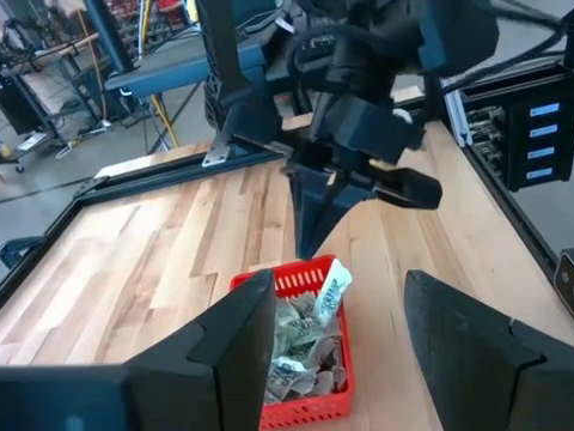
- Depth to pixel 504,211, please. Report lengths in inches. A rough figure will do. Leave out the unit.
= 18
- Depth to pixel 466,168, please. Report lengths in inches. A rough figure will do. Leave out the unit.
= 21
- Depth to the tray at 307,410, please. Report lengths in inches. A rough figure will do. Leave out the unit.
= 11
- Depth to pixel 507,307, please. Report lengths in inches. A rough figure will do. Leave out the unit.
= 14
- Depth to pixel 286,135, please. Report lengths in inches. A rough figure will do. Leave out the unit.
= 12
- Depth to pixel 475,387, please. Report lengths in inches. A rough figure will do. Leave out the unit.
= 3
